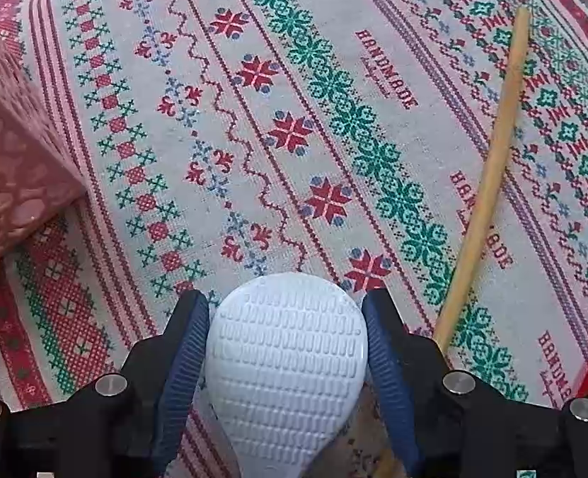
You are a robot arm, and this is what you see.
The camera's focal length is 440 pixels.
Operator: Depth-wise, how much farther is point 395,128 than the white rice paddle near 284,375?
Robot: 48 mm.
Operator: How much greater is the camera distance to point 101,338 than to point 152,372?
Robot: 50 mm.
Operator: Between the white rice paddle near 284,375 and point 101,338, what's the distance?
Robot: 66 mm.
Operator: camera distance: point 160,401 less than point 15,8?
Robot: Yes.
